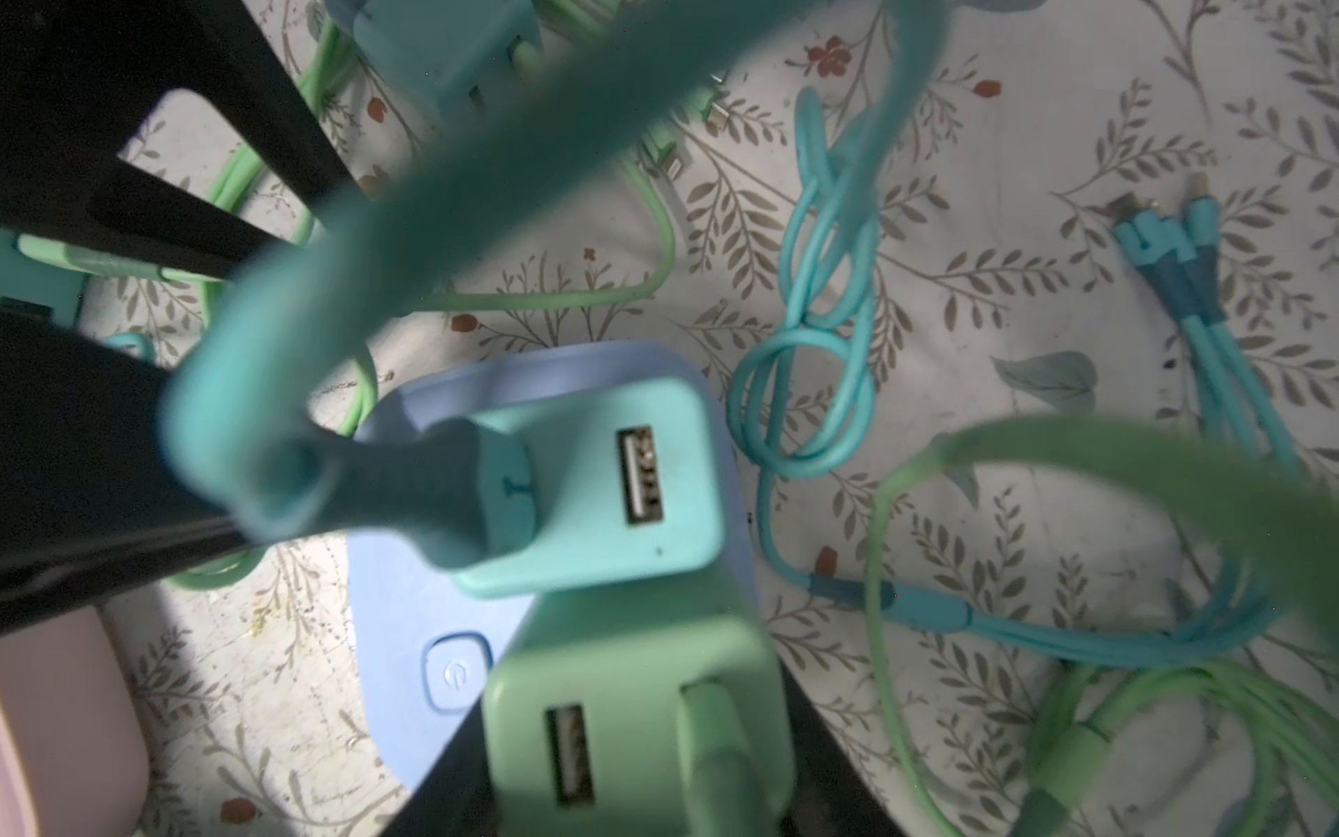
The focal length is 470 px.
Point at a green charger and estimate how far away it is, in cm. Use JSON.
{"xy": [634, 699], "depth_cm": 6.1}
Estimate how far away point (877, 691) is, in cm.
13.8
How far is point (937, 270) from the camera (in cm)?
14.6
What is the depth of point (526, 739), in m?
0.061
